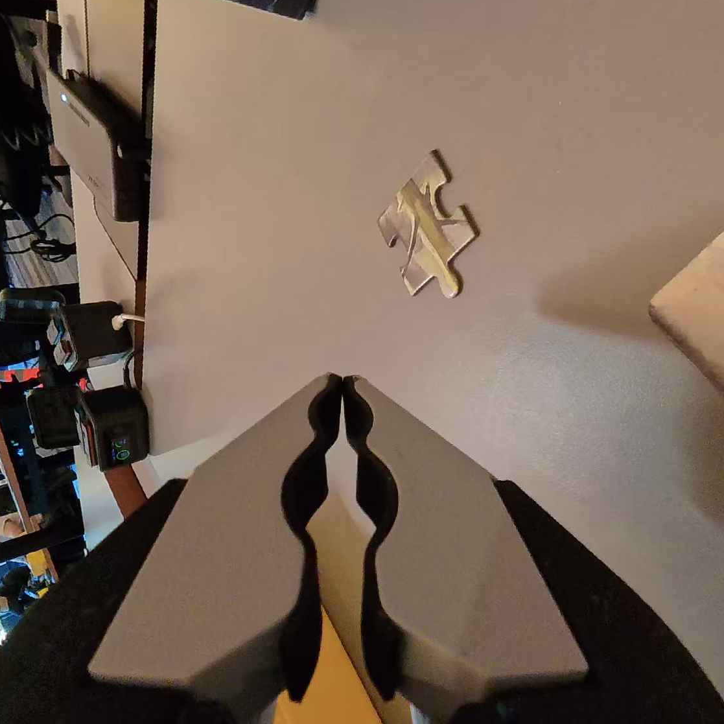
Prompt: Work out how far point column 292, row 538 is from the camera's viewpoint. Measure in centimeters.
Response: 8.0

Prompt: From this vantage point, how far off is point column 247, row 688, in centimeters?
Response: 6.1

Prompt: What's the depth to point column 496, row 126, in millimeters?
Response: 157

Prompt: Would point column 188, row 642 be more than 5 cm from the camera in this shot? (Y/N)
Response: Y

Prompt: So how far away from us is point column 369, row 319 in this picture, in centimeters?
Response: 21.4

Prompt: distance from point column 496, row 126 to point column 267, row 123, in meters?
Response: 0.123

